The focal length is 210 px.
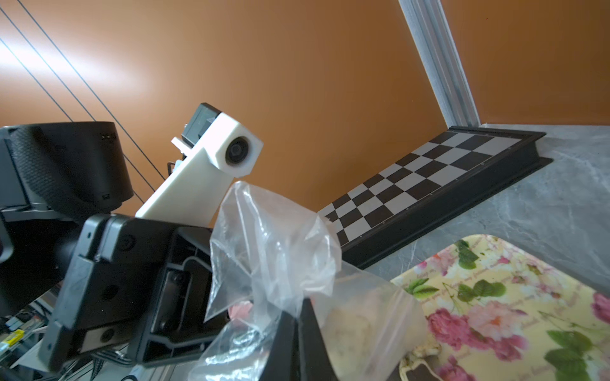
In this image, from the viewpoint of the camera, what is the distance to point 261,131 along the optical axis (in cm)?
46.9

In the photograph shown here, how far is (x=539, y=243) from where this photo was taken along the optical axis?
0.659 ft

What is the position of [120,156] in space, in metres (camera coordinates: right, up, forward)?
(-0.137, 0.021, 0.164)

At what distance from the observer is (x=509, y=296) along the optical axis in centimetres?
17.9

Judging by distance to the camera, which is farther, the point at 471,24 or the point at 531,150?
the point at 471,24

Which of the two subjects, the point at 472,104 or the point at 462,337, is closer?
the point at 462,337

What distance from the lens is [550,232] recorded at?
0.204 metres

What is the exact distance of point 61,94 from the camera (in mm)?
427

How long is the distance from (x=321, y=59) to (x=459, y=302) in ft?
1.426

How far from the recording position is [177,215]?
139 millimetres

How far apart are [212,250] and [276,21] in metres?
0.456

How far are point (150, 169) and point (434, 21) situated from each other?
2.137 ft

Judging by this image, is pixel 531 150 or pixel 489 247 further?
pixel 531 150

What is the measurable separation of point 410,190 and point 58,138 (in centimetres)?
36.7

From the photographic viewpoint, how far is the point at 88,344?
0.312ft

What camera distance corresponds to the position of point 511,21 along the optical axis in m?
0.315

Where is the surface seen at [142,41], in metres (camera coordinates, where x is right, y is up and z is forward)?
(-0.302, 0.261, 0.413)
